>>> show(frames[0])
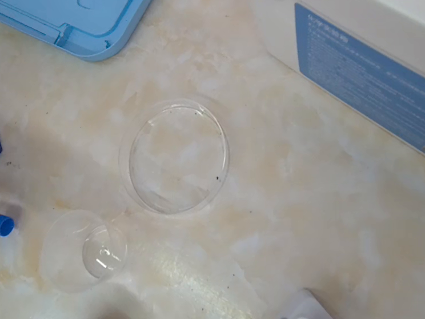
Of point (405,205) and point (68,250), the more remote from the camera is point (68,250).
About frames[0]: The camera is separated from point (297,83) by 31.6 centimeters.
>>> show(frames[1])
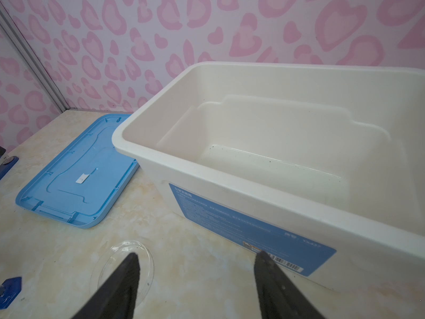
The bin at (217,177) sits 15.0 centimeters from the camera.
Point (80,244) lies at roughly 29.6 centimeters from the camera.
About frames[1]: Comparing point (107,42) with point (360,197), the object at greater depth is point (107,42).
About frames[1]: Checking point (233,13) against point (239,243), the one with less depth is point (239,243).
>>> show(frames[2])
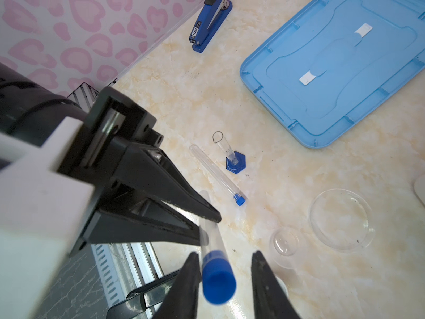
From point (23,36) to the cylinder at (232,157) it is 54.4 centimeters.
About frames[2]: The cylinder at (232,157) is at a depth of 34.6 centimeters.
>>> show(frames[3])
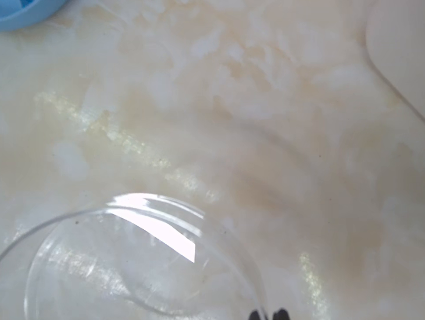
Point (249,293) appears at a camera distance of 14.2 centimeters.
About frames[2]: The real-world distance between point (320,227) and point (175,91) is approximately 41.3 centimeters.
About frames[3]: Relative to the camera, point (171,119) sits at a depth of 14.3 centimeters.
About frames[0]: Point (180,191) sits 31.8 centimeters from the camera.
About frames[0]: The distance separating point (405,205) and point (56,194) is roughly 28.3 centimeters.
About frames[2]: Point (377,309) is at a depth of 23.8 centimeters.
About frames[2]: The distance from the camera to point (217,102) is 40.7 centimeters.
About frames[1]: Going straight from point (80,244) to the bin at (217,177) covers 30.8 centimeters.
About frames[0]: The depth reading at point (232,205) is 30.7 centimeters.
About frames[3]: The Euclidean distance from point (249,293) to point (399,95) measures 11.6 centimeters.
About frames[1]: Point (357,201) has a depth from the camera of 29.8 centimeters.
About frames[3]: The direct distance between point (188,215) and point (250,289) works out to 4.5 centimeters.
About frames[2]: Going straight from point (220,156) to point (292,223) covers 17.8 centimeters.
